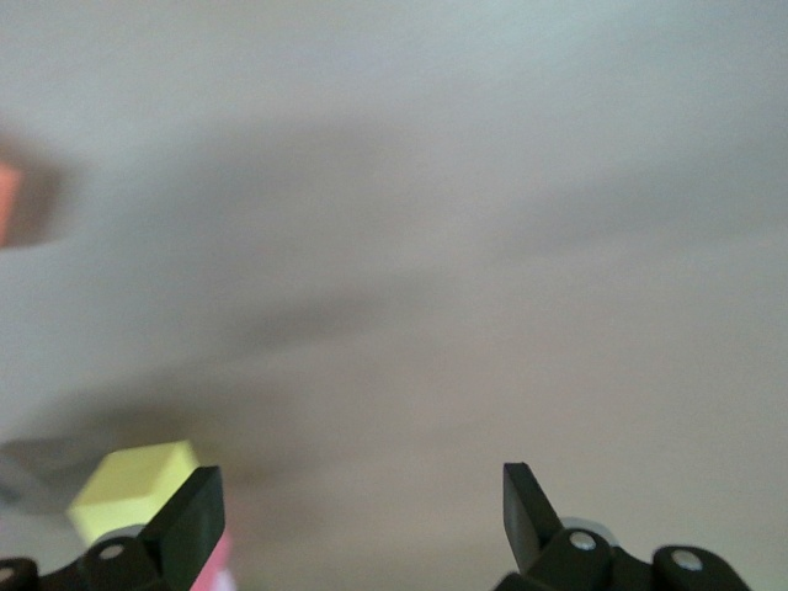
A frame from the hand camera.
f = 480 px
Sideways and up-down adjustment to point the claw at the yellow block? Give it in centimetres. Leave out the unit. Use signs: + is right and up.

-19.2, -10.9

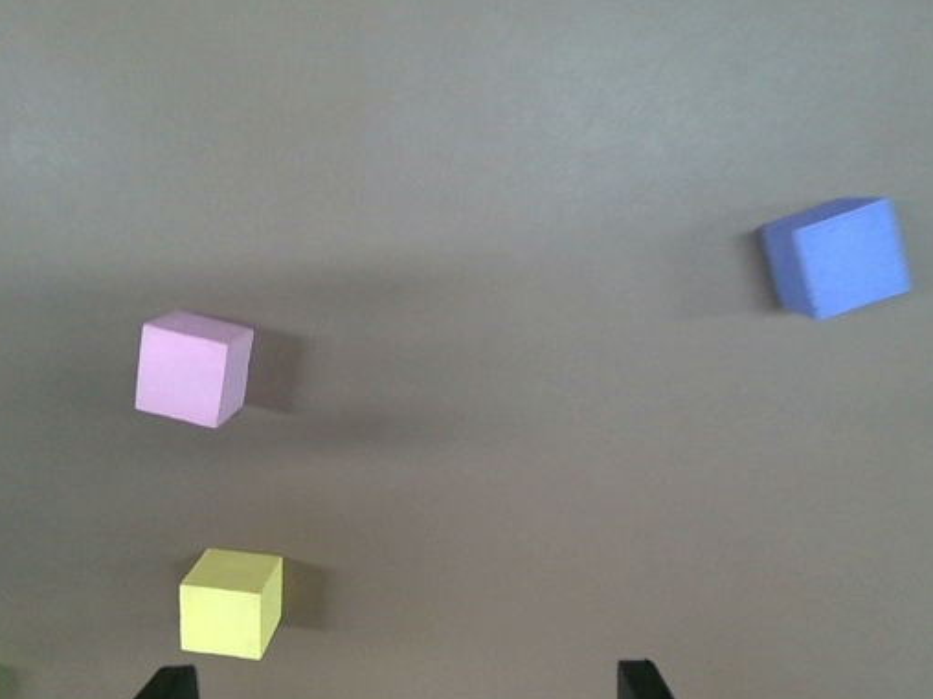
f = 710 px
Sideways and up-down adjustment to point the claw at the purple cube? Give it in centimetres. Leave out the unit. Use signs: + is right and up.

24.9, 12.4

